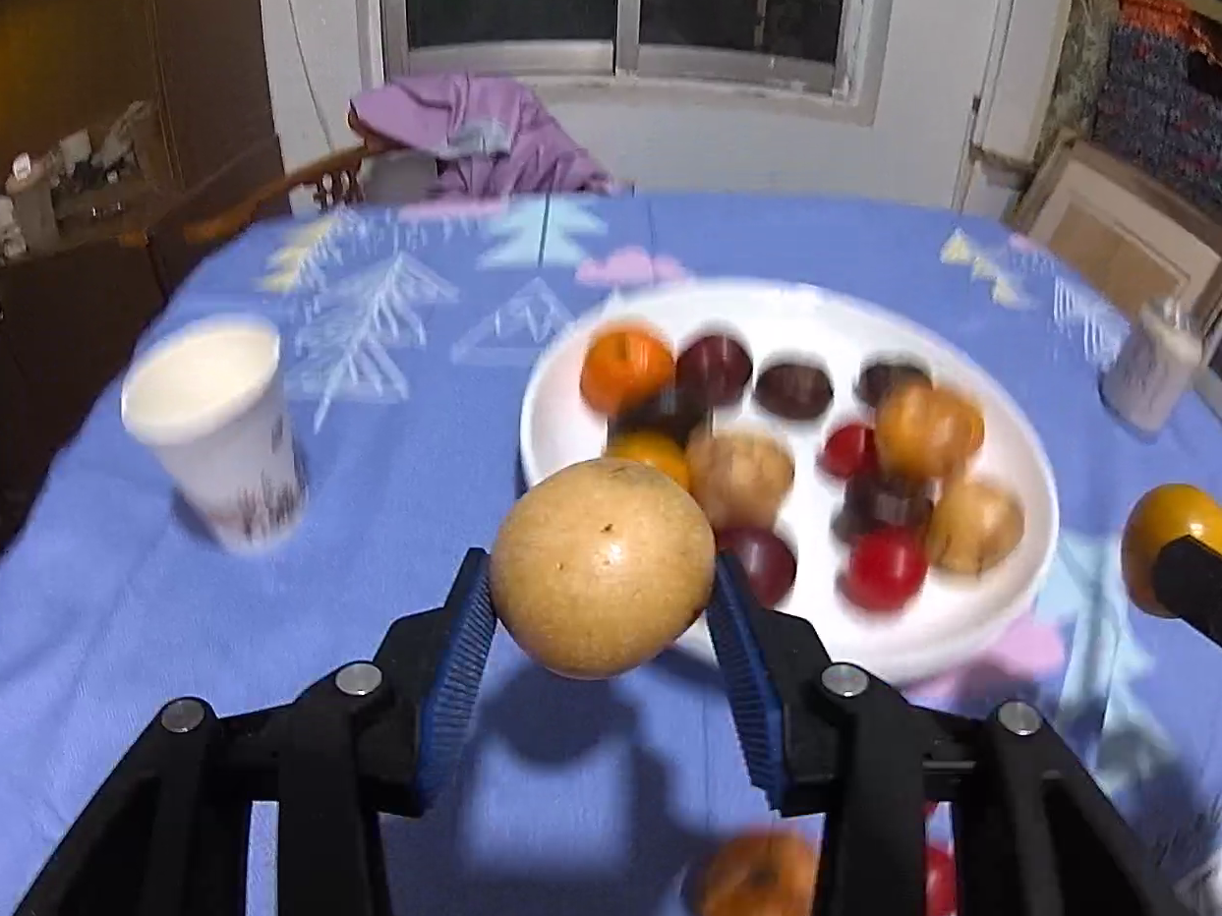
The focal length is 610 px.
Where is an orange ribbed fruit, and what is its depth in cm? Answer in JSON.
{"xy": [757, 886], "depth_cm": 12.3}
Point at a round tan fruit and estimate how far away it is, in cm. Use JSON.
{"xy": [605, 566], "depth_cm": 10.1}
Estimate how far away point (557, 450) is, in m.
0.259
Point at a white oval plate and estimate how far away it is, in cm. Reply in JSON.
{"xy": [1018, 458], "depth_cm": 25.3}
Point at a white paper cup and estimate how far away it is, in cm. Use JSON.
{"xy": [221, 433], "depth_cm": 19.1}
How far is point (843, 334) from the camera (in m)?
0.344
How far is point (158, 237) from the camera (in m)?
0.741
